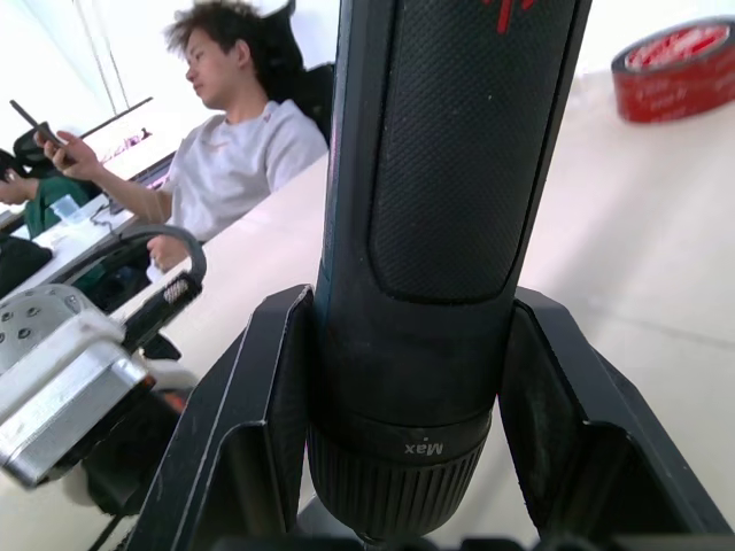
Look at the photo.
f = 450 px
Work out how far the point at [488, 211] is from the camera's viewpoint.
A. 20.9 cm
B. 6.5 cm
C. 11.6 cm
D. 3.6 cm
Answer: B. 6.5 cm
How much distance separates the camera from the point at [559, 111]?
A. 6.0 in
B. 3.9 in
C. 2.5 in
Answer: C. 2.5 in
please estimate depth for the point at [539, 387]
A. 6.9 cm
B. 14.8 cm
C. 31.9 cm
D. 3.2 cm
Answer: A. 6.9 cm
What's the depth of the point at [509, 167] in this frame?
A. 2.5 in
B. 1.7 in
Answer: A. 2.5 in
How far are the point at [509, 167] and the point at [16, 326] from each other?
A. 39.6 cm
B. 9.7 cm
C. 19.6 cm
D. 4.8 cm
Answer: C. 19.6 cm
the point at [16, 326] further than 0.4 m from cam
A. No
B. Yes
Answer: A. No
